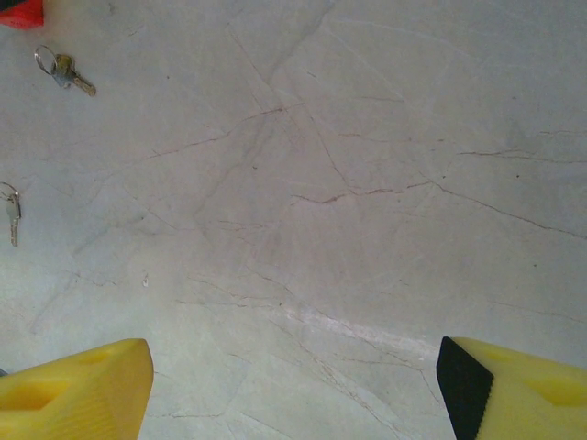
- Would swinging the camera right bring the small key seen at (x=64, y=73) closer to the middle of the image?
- no
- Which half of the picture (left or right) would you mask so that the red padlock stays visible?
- right
